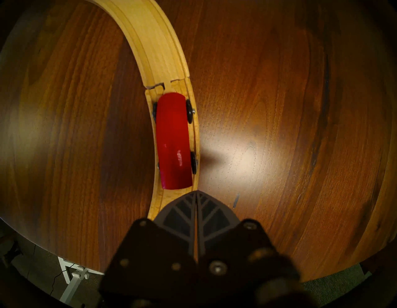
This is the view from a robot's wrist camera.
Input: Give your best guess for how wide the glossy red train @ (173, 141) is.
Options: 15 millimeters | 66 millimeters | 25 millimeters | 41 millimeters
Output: 25 millimeters
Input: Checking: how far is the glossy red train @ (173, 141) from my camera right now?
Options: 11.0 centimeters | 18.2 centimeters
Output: 11.0 centimeters
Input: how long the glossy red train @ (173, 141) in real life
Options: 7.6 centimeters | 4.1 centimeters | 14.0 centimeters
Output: 7.6 centimeters
